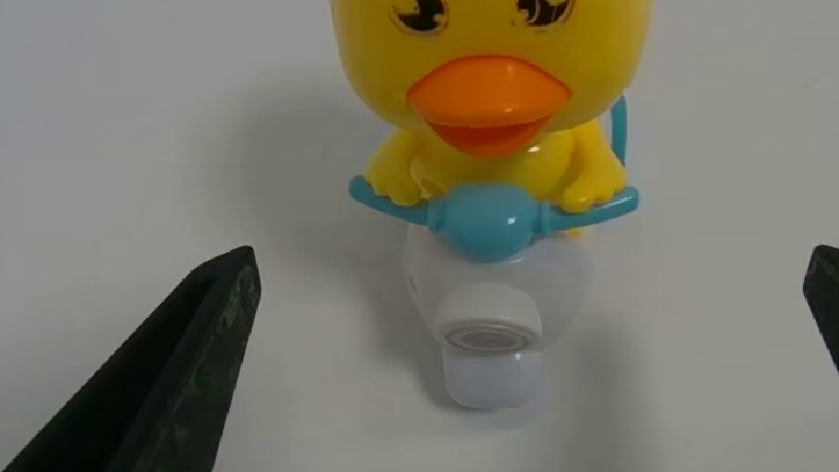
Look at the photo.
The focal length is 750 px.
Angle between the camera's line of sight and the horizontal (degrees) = 60
